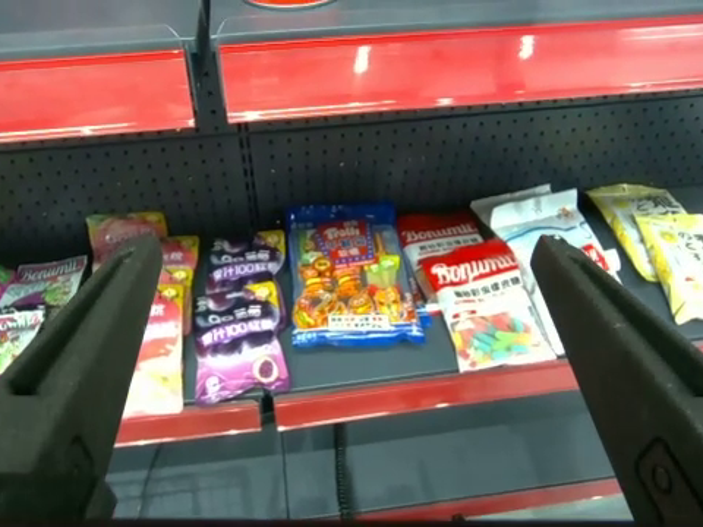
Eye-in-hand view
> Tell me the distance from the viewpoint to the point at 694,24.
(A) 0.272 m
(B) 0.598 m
(A) 0.272 m
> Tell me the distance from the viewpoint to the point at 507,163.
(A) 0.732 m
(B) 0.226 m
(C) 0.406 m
(A) 0.732 m
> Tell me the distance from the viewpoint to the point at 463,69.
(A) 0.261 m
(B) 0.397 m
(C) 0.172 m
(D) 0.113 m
(A) 0.261 m
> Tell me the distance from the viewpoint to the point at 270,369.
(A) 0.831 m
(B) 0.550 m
(B) 0.550 m
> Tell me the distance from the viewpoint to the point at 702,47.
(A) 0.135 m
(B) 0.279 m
(B) 0.279 m
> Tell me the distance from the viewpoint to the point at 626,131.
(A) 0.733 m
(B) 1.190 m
(A) 0.733 m
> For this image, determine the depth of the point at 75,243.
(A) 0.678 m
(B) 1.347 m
(A) 0.678 m
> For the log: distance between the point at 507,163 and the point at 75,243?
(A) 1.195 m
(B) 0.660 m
(B) 0.660 m
